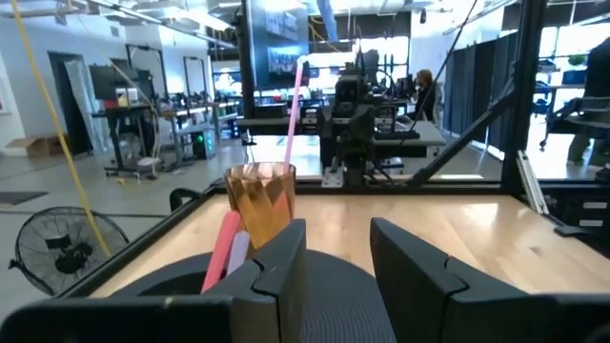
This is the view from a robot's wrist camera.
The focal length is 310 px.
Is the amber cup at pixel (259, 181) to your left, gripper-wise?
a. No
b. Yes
b
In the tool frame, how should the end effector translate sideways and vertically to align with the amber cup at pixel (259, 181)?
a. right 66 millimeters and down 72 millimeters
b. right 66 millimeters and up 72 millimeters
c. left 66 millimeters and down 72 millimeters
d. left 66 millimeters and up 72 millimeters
c
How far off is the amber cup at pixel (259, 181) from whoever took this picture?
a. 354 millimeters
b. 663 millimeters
a
